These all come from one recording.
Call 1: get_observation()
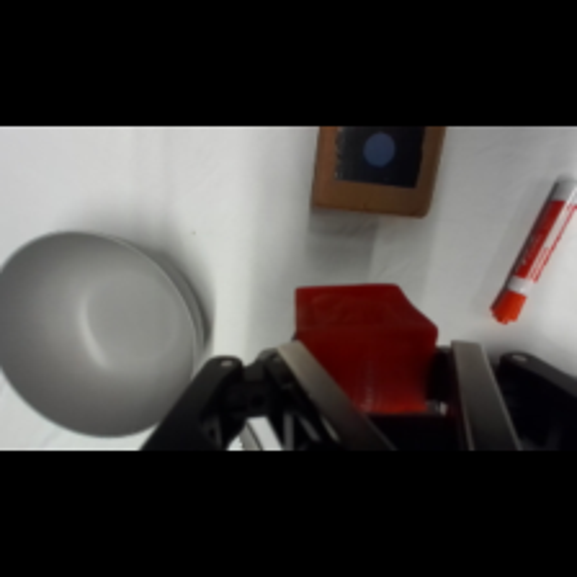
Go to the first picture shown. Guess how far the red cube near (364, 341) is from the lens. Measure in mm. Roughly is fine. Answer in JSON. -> {"answer_mm": 120}
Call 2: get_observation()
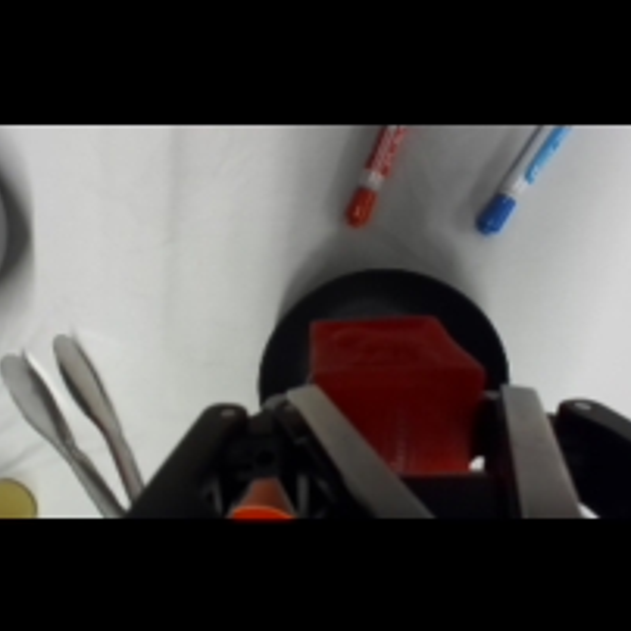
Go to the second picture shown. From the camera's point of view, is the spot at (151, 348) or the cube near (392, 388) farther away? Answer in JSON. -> {"answer": "spot at (151, 348)"}
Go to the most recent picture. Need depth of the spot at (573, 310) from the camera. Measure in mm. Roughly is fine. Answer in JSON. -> {"answer_mm": 317}
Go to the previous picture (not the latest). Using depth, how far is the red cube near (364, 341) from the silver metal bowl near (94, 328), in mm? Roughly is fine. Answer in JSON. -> {"answer_mm": 295}
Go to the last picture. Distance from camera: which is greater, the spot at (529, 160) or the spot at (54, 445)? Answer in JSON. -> {"answer": "spot at (54, 445)"}
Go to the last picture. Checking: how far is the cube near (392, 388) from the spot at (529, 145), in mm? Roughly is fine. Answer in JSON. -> {"answer_mm": 258}
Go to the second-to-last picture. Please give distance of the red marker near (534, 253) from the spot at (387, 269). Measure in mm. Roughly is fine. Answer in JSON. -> {"answer_mm": 115}
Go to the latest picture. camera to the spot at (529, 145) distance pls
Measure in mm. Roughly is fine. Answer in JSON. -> {"answer_mm": 285}
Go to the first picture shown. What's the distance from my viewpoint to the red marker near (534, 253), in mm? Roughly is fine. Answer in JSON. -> {"answer_mm": 254}
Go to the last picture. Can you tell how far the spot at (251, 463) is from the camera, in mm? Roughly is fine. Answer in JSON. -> {"answer_mm": 105}
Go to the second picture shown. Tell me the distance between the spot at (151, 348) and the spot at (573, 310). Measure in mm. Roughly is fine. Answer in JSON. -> {"answer_mm": 357}
